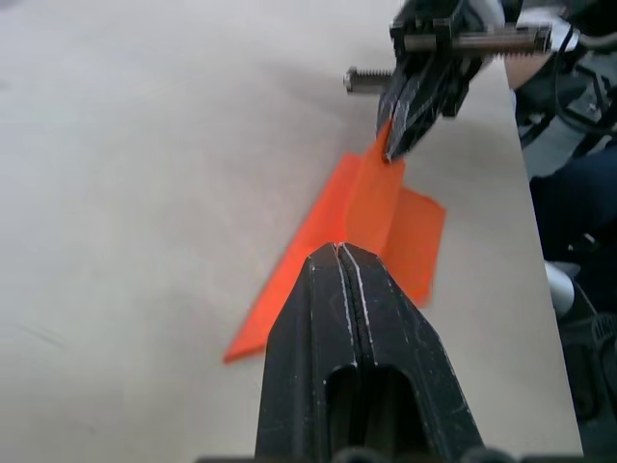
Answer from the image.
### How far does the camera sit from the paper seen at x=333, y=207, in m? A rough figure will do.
0.20 metres

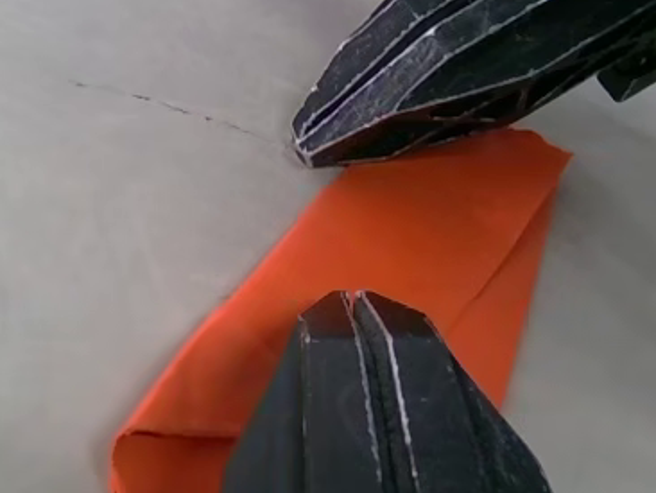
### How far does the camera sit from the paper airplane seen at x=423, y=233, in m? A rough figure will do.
0.12 metres

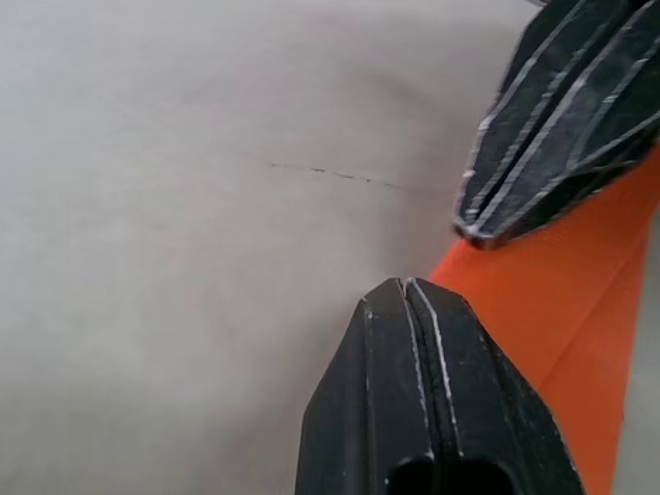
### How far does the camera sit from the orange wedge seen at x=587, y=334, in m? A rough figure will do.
0.10 metres

